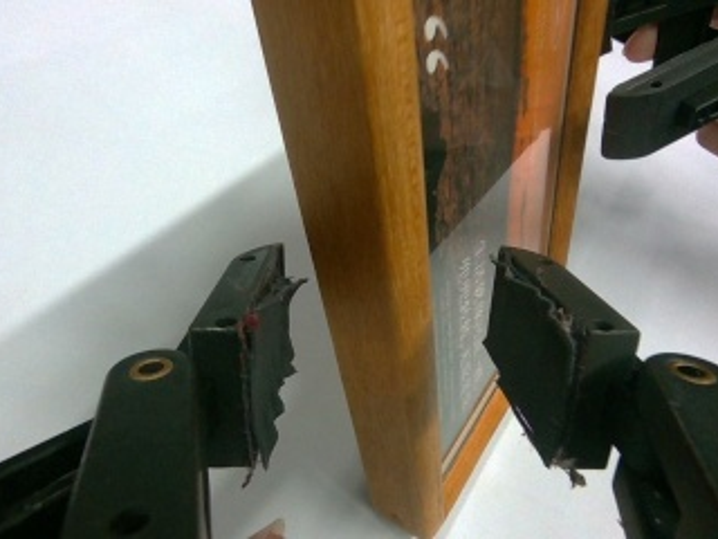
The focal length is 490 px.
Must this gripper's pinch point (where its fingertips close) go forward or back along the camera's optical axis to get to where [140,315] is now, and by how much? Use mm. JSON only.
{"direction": "forward", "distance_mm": 73}

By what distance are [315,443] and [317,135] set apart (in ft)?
0.430

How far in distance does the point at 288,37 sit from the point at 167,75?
0.241 metres

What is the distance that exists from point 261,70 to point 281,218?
4.65 inches

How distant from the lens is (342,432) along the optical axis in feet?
0.586

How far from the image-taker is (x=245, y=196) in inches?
9.17

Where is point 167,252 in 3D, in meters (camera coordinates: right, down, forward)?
(-0.082, -0.007, 0.205)

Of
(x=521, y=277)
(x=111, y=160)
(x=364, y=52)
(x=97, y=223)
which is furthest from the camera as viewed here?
(x=111, y=160)

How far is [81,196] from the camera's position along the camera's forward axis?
8.28 inches

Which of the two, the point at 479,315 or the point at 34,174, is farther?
the point at 34,174

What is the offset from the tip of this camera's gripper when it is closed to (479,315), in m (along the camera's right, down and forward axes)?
(0.024, 0.010, 0.015)

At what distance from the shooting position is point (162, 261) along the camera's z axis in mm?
201

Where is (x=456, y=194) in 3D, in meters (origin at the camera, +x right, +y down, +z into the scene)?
(0.018, -0.014, 0.093)

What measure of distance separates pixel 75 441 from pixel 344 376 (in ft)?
0.189

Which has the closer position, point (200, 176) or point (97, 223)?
point (97, 223)

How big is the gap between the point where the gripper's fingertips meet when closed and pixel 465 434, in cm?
7.0

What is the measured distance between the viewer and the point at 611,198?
1.003 ft

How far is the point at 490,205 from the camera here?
109mm

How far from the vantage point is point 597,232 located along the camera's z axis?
0.284 meters

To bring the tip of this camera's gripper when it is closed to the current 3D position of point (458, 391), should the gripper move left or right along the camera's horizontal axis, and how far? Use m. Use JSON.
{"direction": "right", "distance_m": 0.020}

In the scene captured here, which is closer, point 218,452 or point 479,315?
point 218,452

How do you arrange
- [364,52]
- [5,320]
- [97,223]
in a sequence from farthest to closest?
1. [97,223]
2. [5,320]
3. [364,52]

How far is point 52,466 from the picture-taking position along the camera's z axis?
60mm

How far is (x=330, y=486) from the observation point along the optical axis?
16.7 cm

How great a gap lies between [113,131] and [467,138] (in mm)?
200

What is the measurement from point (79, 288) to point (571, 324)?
0.179 meters

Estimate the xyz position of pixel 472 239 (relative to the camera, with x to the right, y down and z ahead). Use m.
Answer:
(0.024, -0.006, 0.104)
